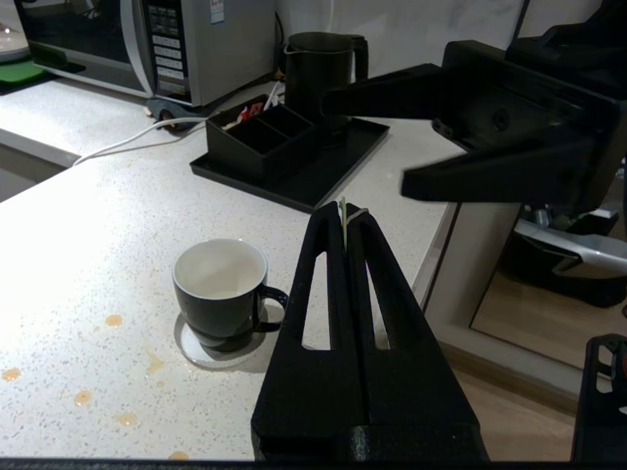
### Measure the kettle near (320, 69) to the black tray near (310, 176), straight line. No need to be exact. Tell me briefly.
I get 185 mm.

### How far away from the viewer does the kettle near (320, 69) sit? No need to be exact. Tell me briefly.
735 mm or so.

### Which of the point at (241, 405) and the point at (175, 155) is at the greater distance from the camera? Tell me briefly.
The farther one is the point at (175, 155).

